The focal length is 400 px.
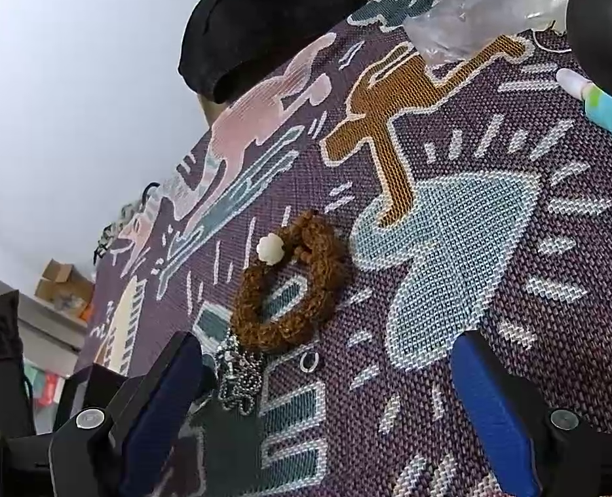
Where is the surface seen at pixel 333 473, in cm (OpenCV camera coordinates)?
(1.1, 10.4, 16.5)

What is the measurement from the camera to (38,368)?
313.2cm

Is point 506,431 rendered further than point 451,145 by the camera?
No

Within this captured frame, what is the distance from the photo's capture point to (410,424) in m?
0.154

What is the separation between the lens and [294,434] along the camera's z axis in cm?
19.6

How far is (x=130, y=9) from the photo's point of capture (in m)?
1.373

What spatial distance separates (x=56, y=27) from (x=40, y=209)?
112.6cm

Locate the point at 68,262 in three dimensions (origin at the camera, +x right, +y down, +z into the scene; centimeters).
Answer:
(-158.6, 10.5, 236.3)

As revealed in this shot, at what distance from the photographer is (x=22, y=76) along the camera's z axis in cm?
147.6

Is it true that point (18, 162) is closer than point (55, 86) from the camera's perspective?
No

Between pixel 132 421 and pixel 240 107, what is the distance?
45.4 cm

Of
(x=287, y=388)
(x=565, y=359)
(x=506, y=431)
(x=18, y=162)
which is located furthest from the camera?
(x=18, y=162)

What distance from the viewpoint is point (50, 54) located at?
56.55 inches

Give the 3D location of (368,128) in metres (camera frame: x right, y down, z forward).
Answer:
(0.047, -0.090, 0.292)

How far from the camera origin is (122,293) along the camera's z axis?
53.9 centimetres

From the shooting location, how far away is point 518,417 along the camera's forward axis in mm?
73

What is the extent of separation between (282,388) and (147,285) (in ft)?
1.038

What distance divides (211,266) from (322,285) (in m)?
0.173

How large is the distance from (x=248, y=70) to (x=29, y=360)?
3.511 meters

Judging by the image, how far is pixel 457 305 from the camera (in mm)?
168

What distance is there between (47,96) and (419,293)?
2.065 meters

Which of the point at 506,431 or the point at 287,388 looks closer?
the point at 506,431

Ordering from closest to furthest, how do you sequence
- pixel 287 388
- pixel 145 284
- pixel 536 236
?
pixel 536 236 < pixel 287 388 < pixel 145 284
